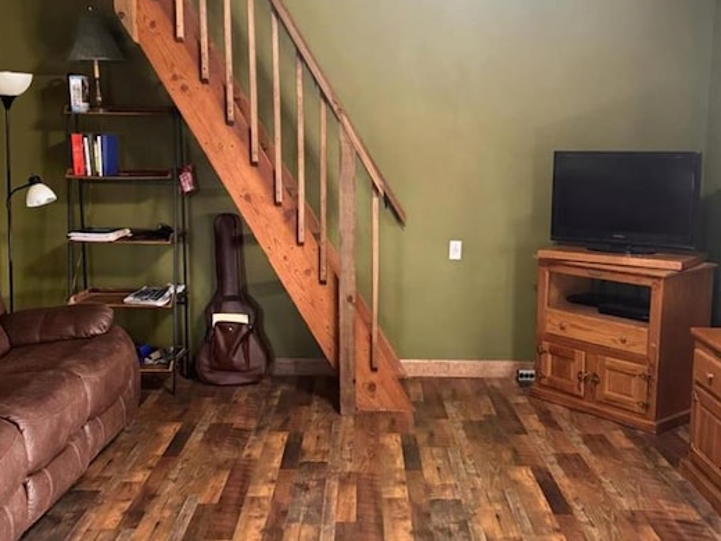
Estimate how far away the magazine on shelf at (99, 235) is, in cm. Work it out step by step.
Edge pixels: (67, 238), (132, 235)
Physical size ≈ 36.2 cm
Size in the image = √((132 − 67)² + (238 − 235)²) = 65 px
Focal length ≈ 770 px
Depth = focal length × physical size / size in the image = 770 × 36.2 / 65 = 428.8 cm
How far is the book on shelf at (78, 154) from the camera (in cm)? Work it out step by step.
Edge pixels: (76, 133), (80, 176)
Physical size ≈ 24.6 cm
Size in the image = √((80 − 76)² + (176 − 133)²) = 43 px
Depth = focal length × physical size / size in the image = 770 × 24.6 / 43 = 440.5 cm
